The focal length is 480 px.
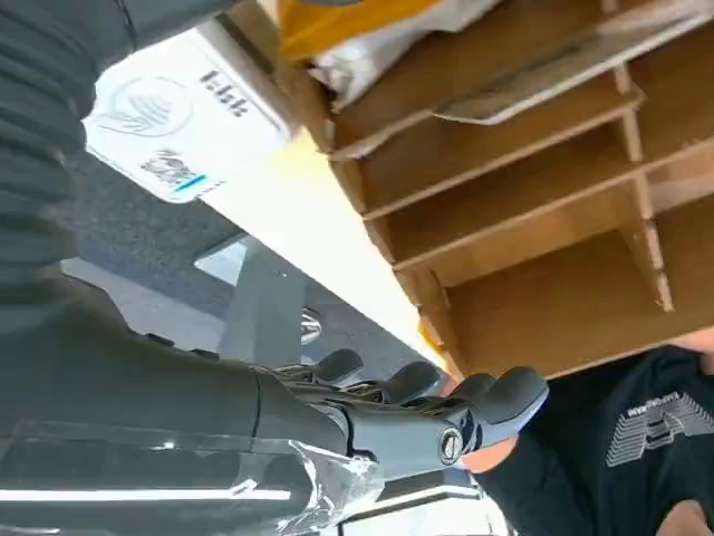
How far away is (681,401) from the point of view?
0.74m

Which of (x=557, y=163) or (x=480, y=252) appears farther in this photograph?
(x=480, y=252)

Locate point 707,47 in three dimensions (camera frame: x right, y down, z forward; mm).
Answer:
(133, -84, 170)

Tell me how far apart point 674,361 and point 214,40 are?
0.85m

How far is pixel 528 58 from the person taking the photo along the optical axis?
0.15 meters

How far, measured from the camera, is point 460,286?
0.27 m

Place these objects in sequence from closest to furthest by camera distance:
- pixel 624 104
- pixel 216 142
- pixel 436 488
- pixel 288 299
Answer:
pixel 624 104 → pixel 216 142 → pixel 288 299 → pixel 436 488

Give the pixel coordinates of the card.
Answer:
(586,58)

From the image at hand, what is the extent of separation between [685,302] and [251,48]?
0.23 metres

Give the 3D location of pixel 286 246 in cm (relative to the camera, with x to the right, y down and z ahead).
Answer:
(-4.9, -1.5, 34.7)

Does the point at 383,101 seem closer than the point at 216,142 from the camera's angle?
Yes

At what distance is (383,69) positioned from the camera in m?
0.18

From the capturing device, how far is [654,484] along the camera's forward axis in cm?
69.3

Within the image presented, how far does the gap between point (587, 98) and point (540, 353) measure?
12.2 centimetres

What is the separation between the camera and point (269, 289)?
1422 mm

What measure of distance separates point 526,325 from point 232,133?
6.70 inches

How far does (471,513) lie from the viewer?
491.8 centimetres

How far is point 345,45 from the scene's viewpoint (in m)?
0.16
